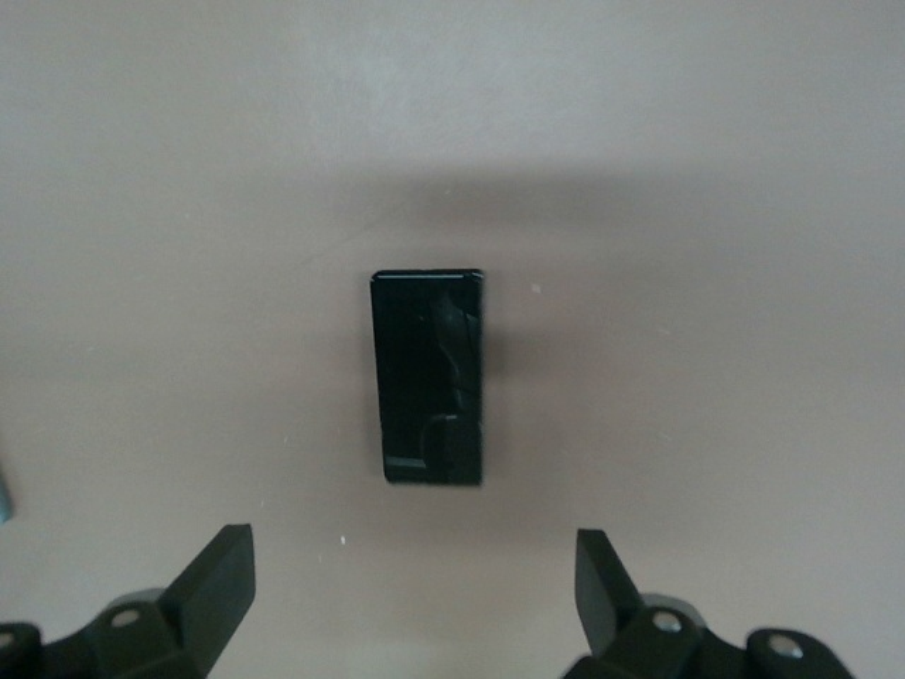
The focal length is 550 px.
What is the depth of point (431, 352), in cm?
35.9
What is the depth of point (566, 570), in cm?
43.2
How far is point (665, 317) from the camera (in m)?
0.356
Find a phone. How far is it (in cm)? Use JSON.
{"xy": [429, 375], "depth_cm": 36.5}
